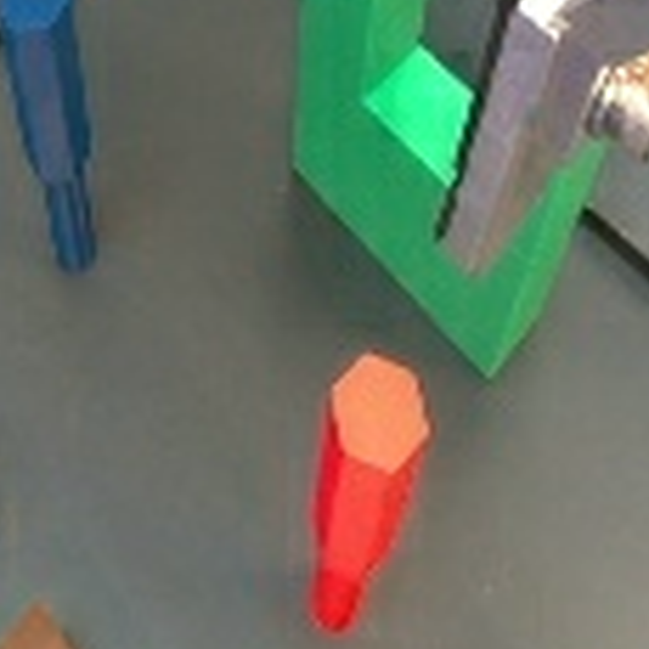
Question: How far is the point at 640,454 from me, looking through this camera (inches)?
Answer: Maybe 12.8 inches.

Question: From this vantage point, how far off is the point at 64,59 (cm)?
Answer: 25.6 centimeters from the camera.

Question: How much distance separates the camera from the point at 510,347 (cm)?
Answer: 32.7 centimeters from the camera.

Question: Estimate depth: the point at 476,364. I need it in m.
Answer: I'd say 0.329 meters.

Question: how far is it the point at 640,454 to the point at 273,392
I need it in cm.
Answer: I'd say 12.8 centimeters.

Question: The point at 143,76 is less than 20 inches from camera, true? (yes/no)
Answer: yes

